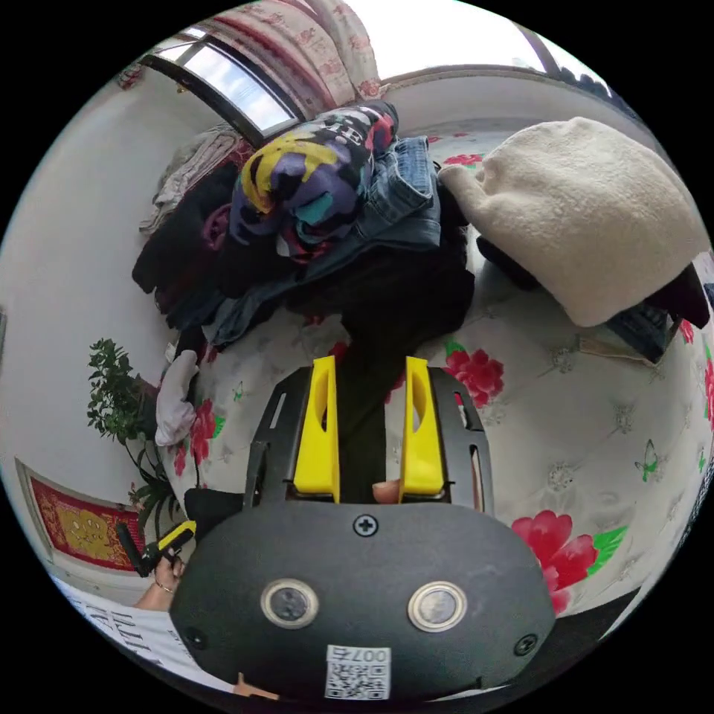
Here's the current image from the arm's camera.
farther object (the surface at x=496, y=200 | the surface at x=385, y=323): The surface at x=385, y=323.
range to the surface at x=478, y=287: 249 mm.
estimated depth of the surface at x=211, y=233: 281 mm.
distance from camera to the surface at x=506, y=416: 179 mm.
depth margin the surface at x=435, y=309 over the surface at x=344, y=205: 115 mm.
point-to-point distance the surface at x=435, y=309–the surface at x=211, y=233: 405 mm.
